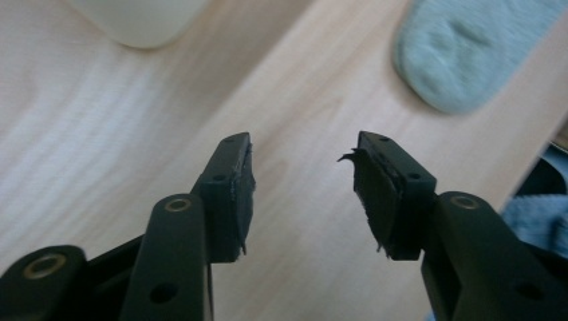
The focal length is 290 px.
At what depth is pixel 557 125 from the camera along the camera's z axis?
19.5 cm

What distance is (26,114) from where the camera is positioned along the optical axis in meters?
0.144

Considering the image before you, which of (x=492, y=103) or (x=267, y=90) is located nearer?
(x=267, y=90)

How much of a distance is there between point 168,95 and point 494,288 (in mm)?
154

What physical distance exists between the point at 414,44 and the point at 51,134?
0.661 ft

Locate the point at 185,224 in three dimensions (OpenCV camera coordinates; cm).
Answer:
(-2.3, 1.5, 6.7)

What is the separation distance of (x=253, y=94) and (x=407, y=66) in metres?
0.090

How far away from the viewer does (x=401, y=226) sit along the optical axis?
0.268 feet

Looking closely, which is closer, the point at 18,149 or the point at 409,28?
the point at 18,149

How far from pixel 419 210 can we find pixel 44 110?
0.176m

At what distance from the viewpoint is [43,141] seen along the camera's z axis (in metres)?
0.145

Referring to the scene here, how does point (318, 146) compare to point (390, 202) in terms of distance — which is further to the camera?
point (318, 146)

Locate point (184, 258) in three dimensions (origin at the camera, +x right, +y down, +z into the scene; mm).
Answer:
(-19, 20, 57)

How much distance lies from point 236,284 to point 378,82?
142mm

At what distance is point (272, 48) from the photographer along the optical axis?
16.3 cm

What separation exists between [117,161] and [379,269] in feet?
0.524

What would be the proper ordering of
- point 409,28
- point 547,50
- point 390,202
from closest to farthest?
point 390,202, point 409,28, point 547,50

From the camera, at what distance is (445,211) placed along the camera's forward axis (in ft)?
0.229

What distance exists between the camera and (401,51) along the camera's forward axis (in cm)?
17.0

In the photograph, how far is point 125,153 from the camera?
0.151 metres

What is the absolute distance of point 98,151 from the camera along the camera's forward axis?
0.149 m

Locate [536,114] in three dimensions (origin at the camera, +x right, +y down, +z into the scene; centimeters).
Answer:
(16.9, -3.0, 19.2)

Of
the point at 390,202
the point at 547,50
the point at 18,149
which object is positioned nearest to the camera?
the point at 390,202
